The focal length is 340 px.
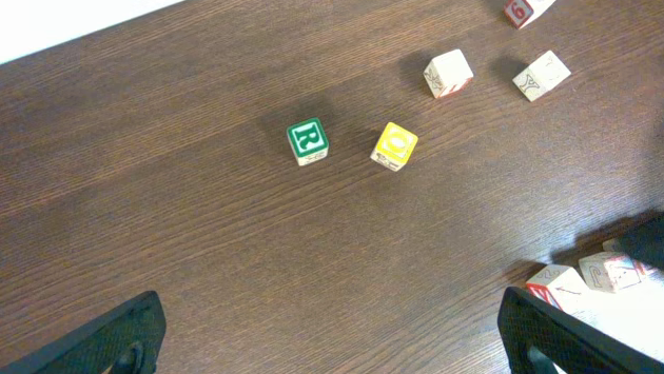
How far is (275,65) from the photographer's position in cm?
34.3

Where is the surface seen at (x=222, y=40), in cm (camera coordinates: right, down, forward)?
(-11.0, -14.8, 34.5)

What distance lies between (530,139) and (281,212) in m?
0.259

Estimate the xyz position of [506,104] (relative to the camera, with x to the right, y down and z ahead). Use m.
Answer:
(0.179, -0.084, 0.349)

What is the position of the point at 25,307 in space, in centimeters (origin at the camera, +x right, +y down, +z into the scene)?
(-26.3, 10.3, 29.3)

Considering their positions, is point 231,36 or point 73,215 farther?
point 231,36

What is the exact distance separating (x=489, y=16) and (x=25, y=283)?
51.8cm

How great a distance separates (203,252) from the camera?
309 millimetres

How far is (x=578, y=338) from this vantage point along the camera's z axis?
0.222 ft

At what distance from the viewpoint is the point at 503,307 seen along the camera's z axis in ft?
0.307

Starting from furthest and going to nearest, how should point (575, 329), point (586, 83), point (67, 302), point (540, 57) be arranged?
point (586, 83)
point (540, 57)
point (67, 302)
point (575, 329)

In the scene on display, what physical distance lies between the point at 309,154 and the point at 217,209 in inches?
3.93

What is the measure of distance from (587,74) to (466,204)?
0.201 m

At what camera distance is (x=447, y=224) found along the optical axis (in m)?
0.324

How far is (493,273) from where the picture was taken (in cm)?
31.8

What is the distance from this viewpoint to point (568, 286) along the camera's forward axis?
0.293 meters

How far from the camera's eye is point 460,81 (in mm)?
322

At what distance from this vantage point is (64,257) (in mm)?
302

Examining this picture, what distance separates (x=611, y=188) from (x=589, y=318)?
0.430ft

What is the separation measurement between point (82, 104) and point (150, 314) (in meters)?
0.326

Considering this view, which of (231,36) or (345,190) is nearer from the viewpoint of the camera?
(345,190)

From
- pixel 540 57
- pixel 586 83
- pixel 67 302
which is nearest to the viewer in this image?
pixel 67 302

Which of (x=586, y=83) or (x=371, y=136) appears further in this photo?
(x=586, y=83)
